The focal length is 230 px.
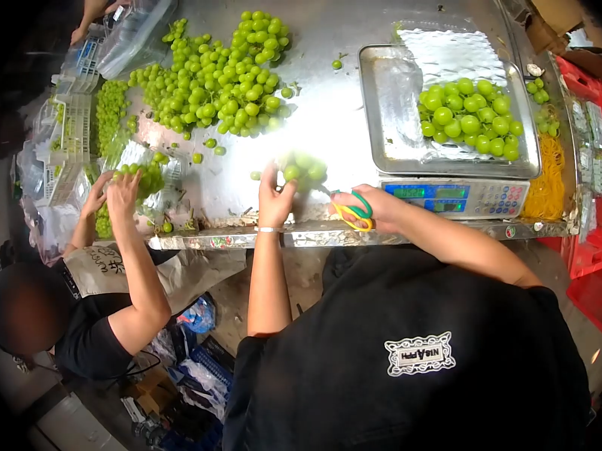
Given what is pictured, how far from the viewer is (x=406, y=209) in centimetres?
29.0

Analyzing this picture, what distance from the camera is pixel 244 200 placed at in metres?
0.526

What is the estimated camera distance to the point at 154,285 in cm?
37.1

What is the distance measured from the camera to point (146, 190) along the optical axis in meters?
0.458

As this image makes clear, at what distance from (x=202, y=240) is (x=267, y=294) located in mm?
227

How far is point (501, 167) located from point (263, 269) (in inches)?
16.95

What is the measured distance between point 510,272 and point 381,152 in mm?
265

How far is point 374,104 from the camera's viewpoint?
0.319 meters

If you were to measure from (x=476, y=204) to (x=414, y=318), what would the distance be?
30.9 cm

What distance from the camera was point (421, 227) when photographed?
28.1cm

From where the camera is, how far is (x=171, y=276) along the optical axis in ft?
1.888

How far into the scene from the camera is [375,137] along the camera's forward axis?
0.325m

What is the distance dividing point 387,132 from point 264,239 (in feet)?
0.871

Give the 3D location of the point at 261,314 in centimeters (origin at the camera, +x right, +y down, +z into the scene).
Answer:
(-6.5, 14.3, 35.3)

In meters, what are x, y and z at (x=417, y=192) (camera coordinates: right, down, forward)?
(0.198, -0.058, 0.358)

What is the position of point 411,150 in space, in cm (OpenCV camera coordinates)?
(17.0, -11.9, 31.8)

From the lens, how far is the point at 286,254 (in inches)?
58.42
